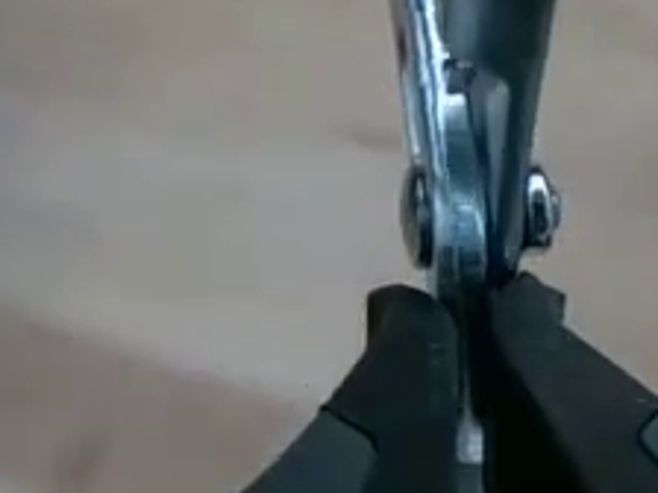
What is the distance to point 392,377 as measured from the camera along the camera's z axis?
81mm

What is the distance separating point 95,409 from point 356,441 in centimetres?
17.6

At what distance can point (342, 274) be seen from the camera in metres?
0.215

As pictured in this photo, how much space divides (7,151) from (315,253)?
8.3 cm

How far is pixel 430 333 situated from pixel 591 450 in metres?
0.025

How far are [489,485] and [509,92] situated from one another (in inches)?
1.48

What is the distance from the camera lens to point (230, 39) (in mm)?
219

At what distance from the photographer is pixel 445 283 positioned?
0.330 feet

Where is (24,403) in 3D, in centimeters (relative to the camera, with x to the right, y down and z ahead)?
(-7.4, 3.8, 24.0)

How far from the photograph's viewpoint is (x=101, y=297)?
232mm

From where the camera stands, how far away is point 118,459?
233 mm

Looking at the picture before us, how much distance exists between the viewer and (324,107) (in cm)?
21.4

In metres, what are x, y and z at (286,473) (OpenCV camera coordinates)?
(-0.003, 0.015, 0.066)

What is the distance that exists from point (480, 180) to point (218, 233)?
0.132 meters

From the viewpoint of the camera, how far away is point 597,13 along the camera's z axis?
7.70 inches

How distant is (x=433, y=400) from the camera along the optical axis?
76 millimetres

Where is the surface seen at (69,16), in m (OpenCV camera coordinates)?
(-0.063, -0.056, 0.231)

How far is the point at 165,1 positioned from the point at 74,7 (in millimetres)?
24
